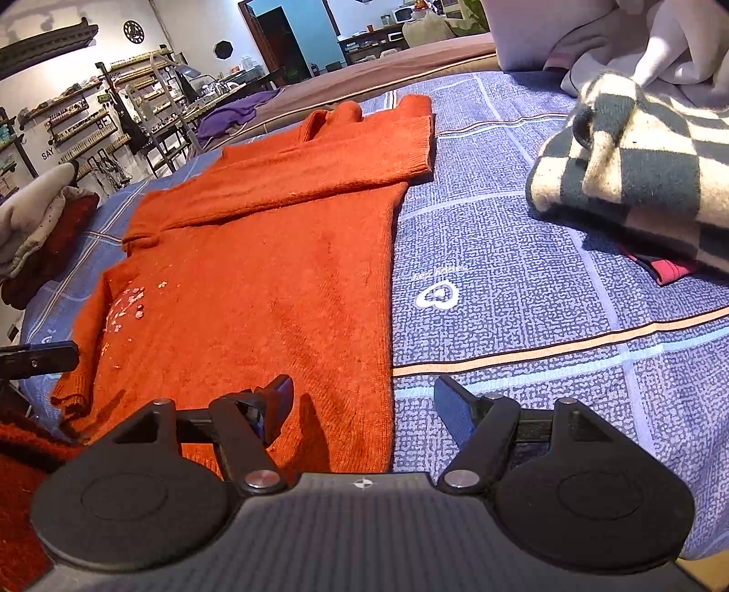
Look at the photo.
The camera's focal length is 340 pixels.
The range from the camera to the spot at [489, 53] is 78 centimetres.
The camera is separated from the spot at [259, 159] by 41 centimetres.
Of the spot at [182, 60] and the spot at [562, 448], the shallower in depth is the spot at [562, 448].
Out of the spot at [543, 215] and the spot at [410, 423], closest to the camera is the spot at [410, 423].
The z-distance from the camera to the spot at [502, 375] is 15 centimetres.
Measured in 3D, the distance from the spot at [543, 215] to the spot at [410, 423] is 17 centimetres.
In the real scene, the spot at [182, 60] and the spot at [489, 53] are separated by 496 centimetres, point to point.
